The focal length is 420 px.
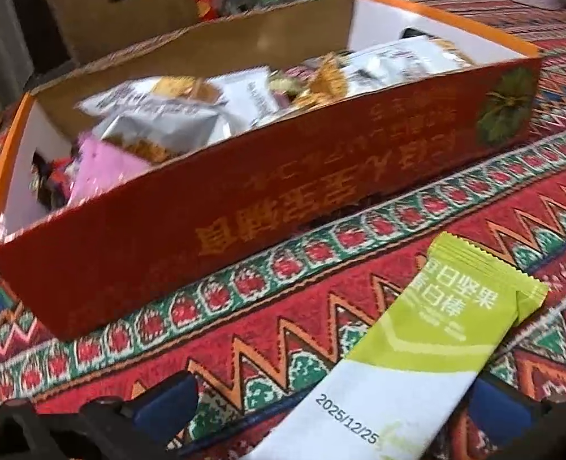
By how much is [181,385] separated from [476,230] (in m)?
0.162

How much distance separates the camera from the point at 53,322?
0.177 metres

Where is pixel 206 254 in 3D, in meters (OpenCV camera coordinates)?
(-0.036, 0.011, 0.196)

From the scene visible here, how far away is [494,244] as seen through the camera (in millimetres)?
194

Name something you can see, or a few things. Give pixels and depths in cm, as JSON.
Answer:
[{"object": "red snack box", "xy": [250, 210], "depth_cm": 19.1}]

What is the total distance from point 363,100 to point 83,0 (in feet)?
3.503

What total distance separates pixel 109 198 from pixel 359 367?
0.367 feet

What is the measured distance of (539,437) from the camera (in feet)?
0.217

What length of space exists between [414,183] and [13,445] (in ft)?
0.748

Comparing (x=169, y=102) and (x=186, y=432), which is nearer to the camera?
(x=186, y=432)

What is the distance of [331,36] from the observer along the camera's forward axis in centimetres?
39.4

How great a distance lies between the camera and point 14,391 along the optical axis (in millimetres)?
170

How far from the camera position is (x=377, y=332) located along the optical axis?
0.488 ft

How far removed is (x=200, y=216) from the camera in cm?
18.1

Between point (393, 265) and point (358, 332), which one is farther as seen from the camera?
point (393, 265)

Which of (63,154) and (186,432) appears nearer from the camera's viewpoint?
(186,432)

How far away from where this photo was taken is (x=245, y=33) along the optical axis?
35.9cm

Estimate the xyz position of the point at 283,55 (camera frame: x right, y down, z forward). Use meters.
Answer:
(-0.003, -0.170, 0.387)
